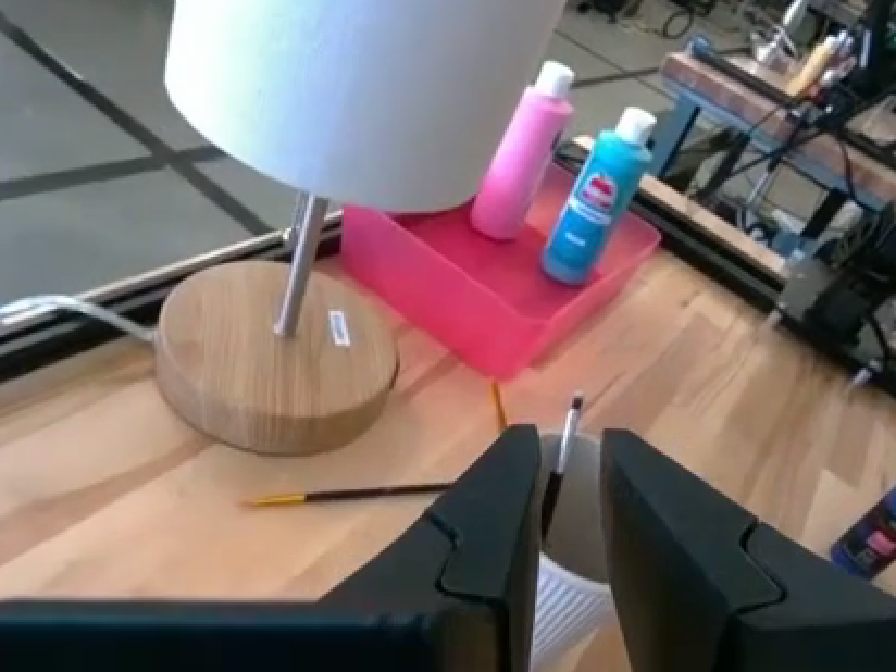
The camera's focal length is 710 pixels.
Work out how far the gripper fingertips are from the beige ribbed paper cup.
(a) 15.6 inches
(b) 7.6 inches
b
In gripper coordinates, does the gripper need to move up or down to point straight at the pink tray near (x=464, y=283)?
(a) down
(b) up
a
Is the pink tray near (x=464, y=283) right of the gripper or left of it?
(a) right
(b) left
b
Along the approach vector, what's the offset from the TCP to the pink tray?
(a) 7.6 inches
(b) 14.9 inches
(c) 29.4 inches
b
